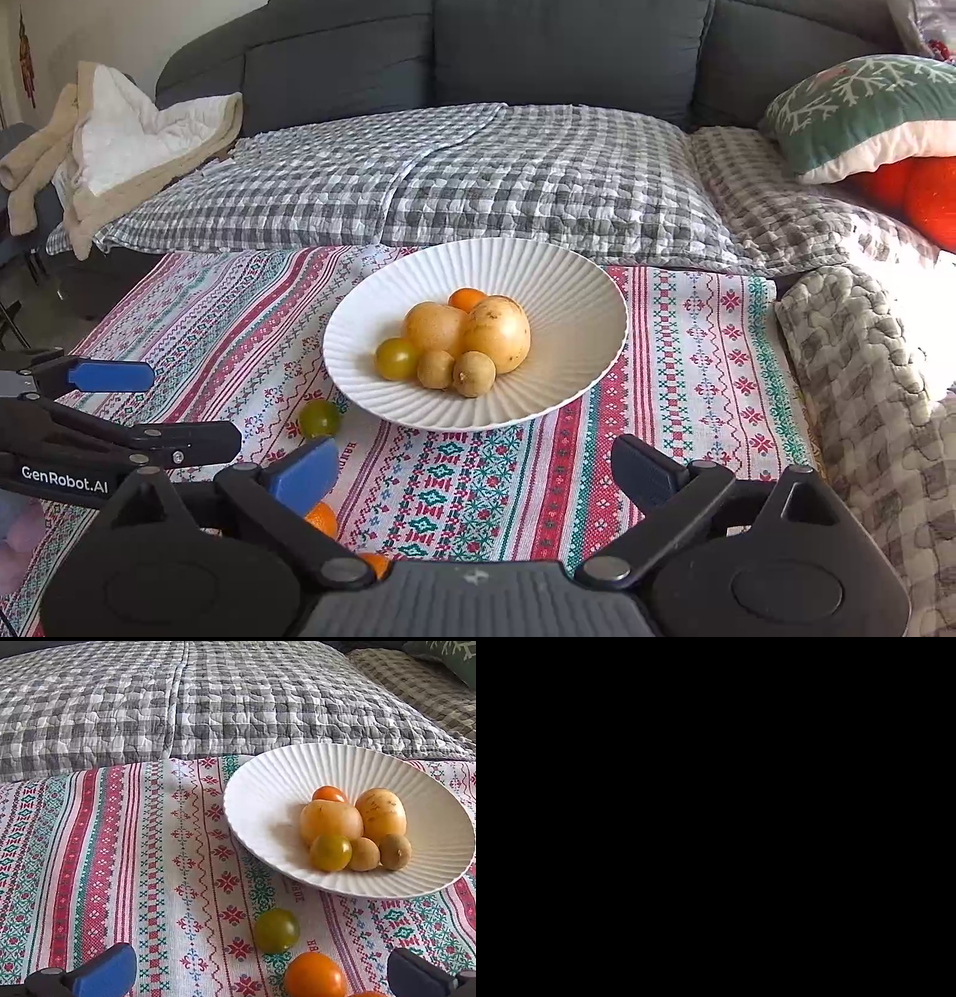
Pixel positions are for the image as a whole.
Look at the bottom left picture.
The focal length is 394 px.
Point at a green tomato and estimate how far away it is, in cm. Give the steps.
Position in the image: (277, 930)
Edge pixels: (253, 931), (299, 931)
Size in pixels = 299 - 253 = 46 px
Real size: about 2.9 cm
Depth = focal length * real size / size in pixels = 394 * 2.9 / 46 = 24.8 cm
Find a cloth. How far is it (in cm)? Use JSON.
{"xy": [11, 867], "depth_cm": 28.4}
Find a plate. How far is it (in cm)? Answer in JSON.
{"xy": [264, 793], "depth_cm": 34.0}
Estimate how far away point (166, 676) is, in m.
0.446
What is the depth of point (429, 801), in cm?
34.3
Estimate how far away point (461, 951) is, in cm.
25.3
